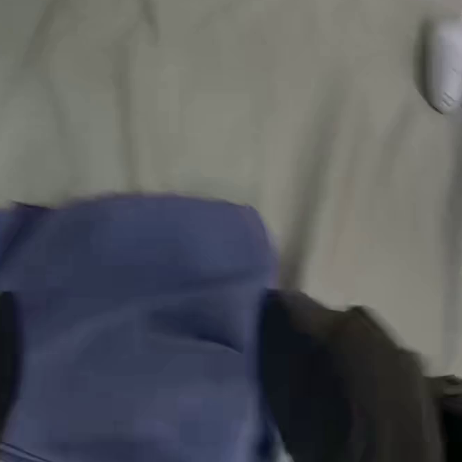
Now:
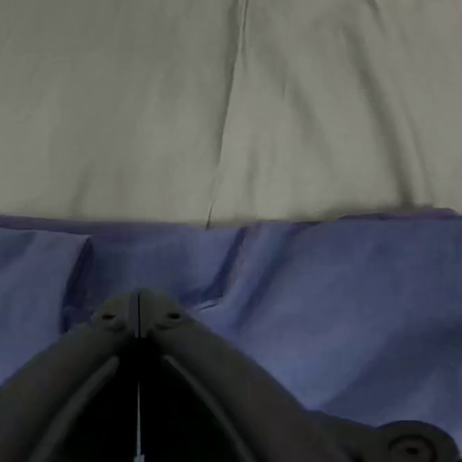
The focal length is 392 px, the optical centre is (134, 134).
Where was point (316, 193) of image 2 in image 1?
[53, 183]
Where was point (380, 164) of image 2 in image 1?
[116, 157]
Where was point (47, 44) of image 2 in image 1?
out of view
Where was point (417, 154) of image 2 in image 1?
[155, 146]
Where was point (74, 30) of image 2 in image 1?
out of view
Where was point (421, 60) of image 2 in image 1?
[188, 64]
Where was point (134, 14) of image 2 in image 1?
out of view
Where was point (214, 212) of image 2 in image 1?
out of view
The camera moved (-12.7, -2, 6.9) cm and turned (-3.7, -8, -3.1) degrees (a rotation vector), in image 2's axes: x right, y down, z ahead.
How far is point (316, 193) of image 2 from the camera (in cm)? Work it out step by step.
In image 1: (53, 183)
Lens distortion: too large to triangulate
Depth ≈ 21.4 cm
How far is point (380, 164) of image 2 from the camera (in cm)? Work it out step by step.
In image 1: (116, 157)
Lens distortion: too large to triangulate
Depth ≈ 21.3 cm
